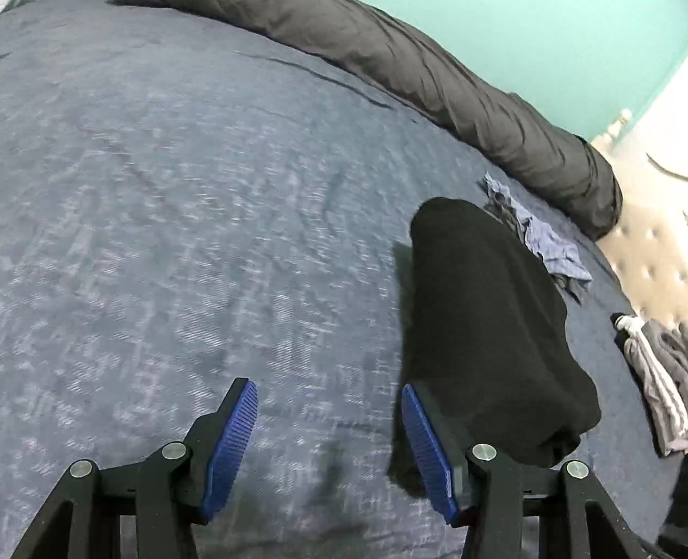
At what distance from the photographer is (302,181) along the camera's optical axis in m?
0.315

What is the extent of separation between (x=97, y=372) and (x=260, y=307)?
108 millimetres

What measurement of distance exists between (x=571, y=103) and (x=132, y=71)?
143.9 cm

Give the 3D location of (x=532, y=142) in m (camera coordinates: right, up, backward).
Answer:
(0.582, 0.425, -0.853)

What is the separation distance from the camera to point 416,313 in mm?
249

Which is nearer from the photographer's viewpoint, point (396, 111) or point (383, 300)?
point (383, 300)

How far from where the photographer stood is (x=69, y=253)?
150 mm

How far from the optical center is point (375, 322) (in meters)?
0.252

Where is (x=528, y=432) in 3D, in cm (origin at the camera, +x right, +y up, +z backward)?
(13.2, -10.6, -19.3)

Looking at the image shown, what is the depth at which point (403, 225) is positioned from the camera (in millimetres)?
367

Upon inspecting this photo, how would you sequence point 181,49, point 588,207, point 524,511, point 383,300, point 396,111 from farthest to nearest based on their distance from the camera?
point 588,207 → point 396,111 → point 181,49 → point 383,300 → point 524,511

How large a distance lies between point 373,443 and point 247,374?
9.2 centimetres

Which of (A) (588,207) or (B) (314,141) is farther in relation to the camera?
(A) (588,207)

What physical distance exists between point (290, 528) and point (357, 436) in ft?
0.238

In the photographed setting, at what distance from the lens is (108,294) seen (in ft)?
0.506

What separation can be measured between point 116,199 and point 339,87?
21.36 inches

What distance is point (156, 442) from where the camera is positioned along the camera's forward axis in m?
0.130

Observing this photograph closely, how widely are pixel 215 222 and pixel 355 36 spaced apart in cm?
69.5

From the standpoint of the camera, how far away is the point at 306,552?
13.5 cm

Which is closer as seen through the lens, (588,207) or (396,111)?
(396,111)

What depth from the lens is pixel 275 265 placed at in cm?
23.4

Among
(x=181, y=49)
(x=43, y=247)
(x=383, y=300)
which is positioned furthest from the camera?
(x=181, y=49)

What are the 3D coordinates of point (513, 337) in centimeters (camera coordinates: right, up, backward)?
(11.7, -3.9, -20.8)
